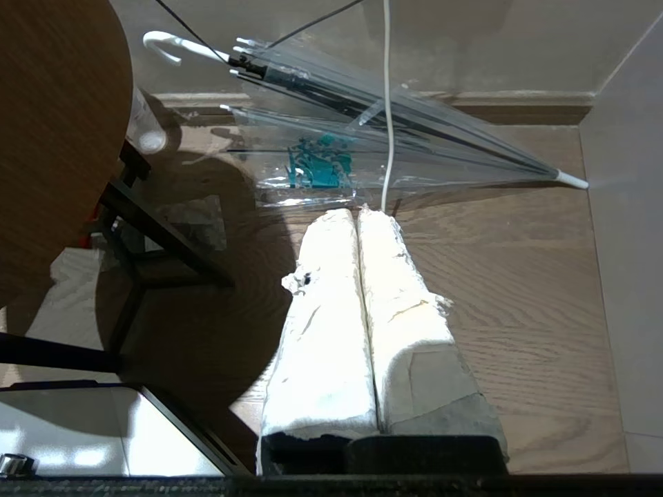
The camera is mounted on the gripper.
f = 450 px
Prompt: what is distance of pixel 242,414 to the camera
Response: 27.7 in.

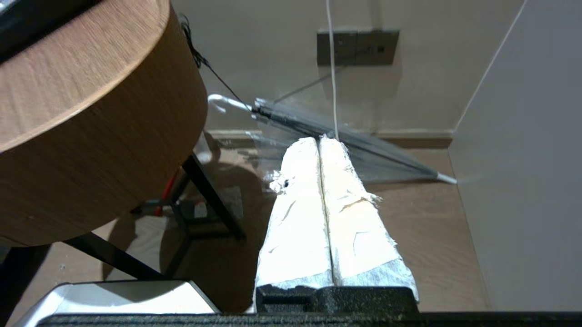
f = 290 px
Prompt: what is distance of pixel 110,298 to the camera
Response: 20.0 in.

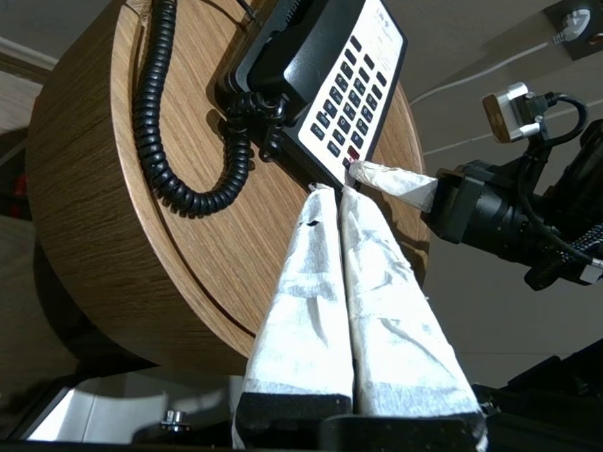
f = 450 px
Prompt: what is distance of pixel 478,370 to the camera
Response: 39.7 in.

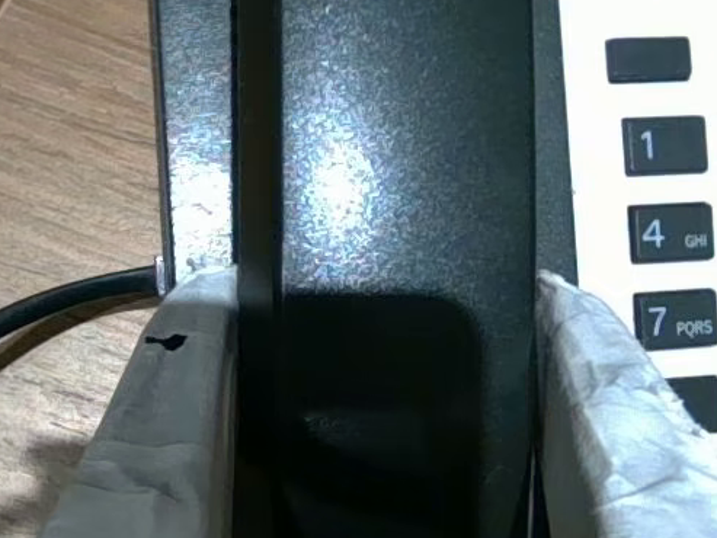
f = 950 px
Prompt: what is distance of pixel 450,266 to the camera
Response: 3.7 in.

